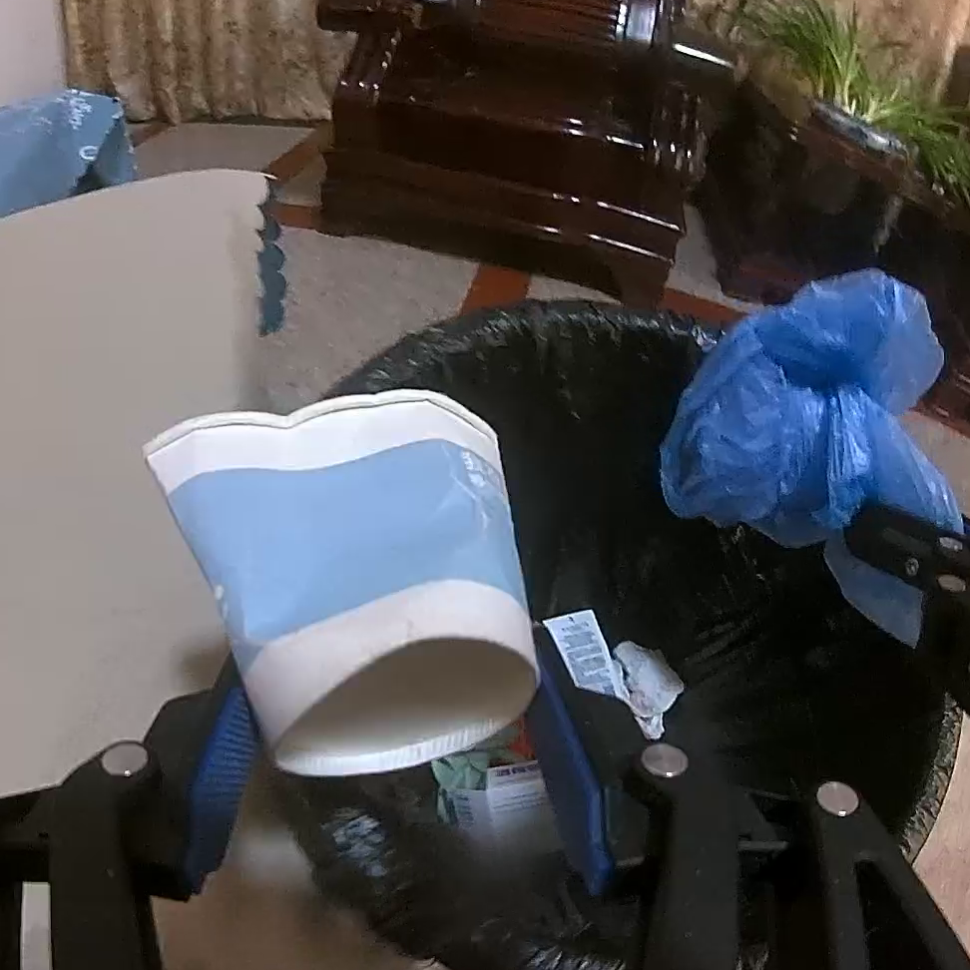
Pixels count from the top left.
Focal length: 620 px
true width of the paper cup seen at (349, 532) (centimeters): 5.5
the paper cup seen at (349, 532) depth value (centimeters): 10.9
